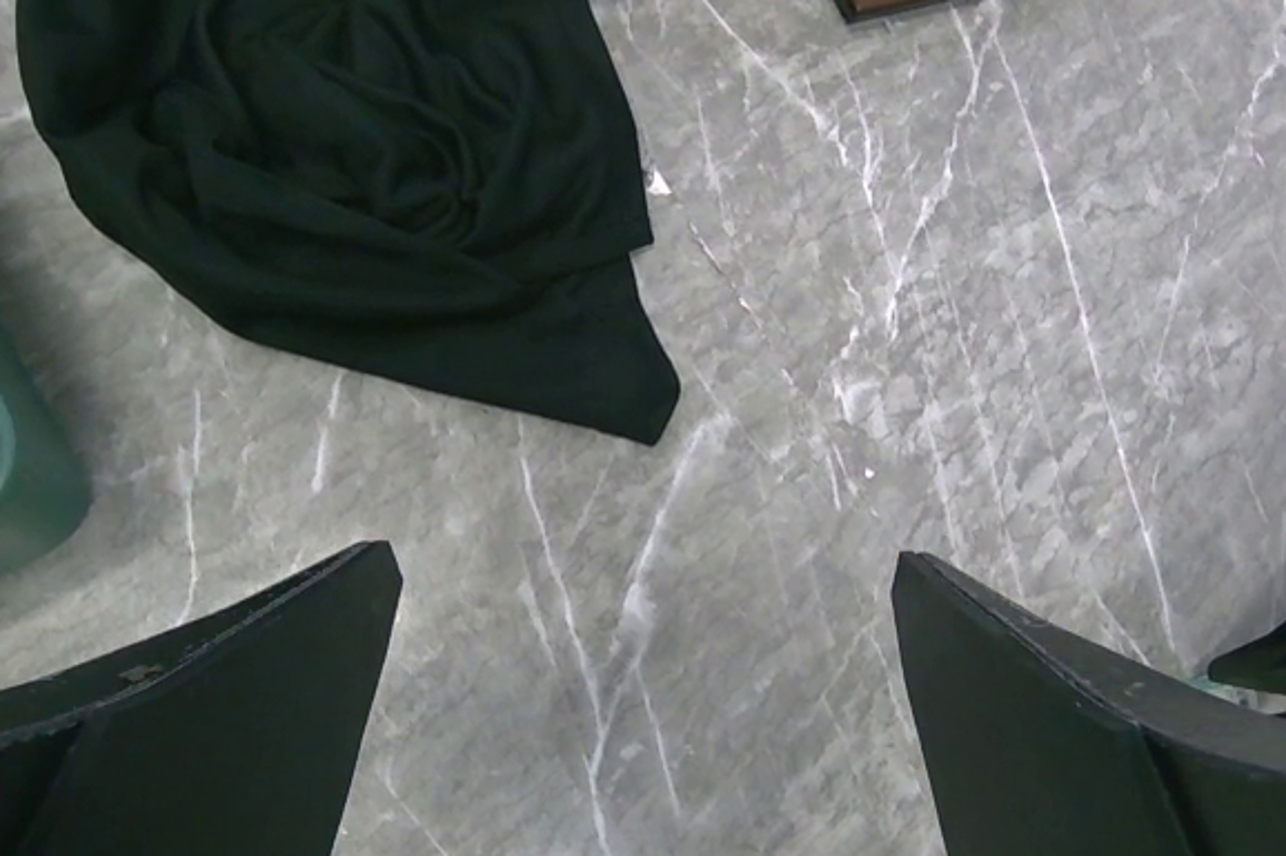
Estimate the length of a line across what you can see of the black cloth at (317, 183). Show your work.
Actual size ~ 20.5 cm
Opposite edges: (67, 183), (641, 183)
Apparent size = 641 - 67 = 574 px
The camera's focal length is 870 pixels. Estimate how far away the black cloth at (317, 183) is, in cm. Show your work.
Depth = focal length * actual size / apparent size = 870 * 20.5 / 574 = 31.1 cm
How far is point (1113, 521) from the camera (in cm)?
41.9
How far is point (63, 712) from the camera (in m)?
0.076
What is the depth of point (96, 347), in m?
0.317
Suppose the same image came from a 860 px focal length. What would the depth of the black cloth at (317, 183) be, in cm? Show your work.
Depth = focal length * actual size / apparent size = 860 * 20.5 / 574 = 30.7 cm
